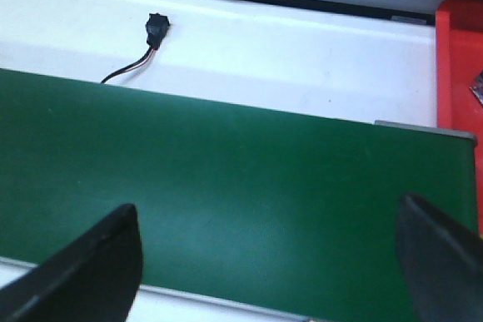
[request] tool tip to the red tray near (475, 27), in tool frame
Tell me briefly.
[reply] About 22.1 centimeters right, 0.6 centimeters up and 35.4 centimeters forward.
